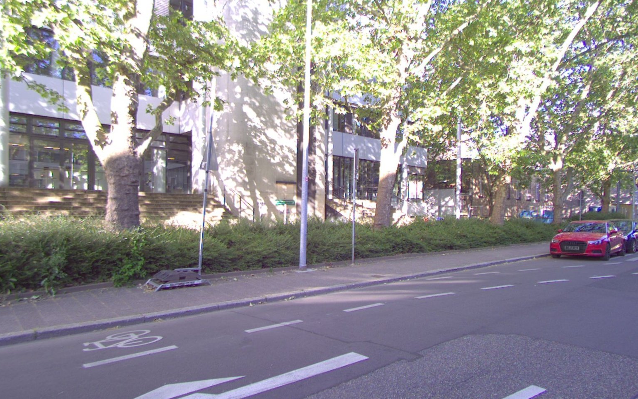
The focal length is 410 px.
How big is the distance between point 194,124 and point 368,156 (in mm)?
15687

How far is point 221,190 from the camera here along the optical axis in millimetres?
18922

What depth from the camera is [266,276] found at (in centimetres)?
924

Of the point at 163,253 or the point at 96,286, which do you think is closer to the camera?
the point at 96,286

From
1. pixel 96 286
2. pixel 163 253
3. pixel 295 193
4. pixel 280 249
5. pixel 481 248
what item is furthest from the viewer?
pixel 295 193

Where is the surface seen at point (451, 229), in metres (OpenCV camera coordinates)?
(5.46, 1.20, 17.35)

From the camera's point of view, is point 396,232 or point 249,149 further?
point 249,149

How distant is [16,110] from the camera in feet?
55.2

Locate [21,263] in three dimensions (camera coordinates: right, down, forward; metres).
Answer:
(-5.01, 1.04, 6.62)

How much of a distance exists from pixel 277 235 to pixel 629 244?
14800 millimetres

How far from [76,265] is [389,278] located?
22.0ft

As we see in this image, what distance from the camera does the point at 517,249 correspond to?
17.5 metres

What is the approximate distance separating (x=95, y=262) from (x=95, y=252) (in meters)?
0.18

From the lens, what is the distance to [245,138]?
62.6ft

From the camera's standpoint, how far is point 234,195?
61.9 ft

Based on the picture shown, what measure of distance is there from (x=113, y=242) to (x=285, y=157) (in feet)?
44.4

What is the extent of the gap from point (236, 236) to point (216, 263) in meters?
1.30

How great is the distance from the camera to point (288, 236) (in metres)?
11.3

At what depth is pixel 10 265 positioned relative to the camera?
6.49 metres

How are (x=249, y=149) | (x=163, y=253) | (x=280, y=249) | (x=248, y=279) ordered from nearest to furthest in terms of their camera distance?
(x=163, y=253)
(x=248, y=279)
(x=280, y=249)
(x=249, y=149)

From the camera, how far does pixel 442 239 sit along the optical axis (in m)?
15.7

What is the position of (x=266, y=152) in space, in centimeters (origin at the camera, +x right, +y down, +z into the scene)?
(-255, -219, 1984)

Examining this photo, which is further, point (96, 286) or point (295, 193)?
point (295, 193)
